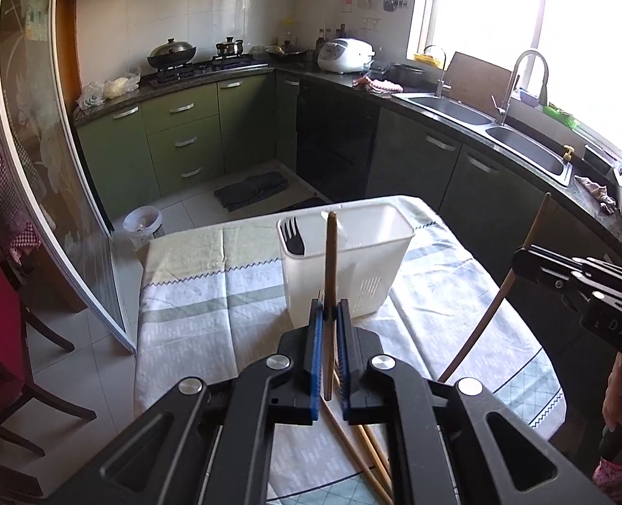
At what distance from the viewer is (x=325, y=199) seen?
1.78 m

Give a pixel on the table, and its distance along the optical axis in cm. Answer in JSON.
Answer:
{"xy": [185, 306], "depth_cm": 39.4}

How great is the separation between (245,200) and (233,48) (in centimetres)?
107.5

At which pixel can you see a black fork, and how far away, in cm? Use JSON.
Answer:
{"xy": [295, 236], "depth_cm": 30.6}

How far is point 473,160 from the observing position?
80.5 centimetres

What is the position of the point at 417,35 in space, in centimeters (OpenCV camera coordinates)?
(62.5, -131.1, 121.6)

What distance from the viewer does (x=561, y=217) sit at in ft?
1.99

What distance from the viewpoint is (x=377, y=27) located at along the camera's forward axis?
1.33m

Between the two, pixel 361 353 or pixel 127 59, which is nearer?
pixel 361 353

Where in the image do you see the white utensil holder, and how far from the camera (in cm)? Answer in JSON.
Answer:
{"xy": [367, 270], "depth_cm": 30.8}

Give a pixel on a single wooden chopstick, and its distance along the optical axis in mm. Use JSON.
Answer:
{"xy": [330, 261], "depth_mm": 127}

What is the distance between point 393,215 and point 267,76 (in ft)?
5.37

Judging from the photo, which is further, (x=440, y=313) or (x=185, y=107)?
(x=185, y=107)

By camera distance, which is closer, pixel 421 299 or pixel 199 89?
pixel 421 299

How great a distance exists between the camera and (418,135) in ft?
3.14

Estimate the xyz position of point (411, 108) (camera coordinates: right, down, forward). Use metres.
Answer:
(0.386, -0.562, 0.931)

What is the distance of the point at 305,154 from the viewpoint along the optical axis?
1667 millimetres

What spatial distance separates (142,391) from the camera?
0.29m

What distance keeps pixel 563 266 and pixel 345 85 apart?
1.28 meters

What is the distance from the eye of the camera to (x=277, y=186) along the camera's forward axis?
1.87 metres

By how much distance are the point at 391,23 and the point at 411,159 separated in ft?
3.47
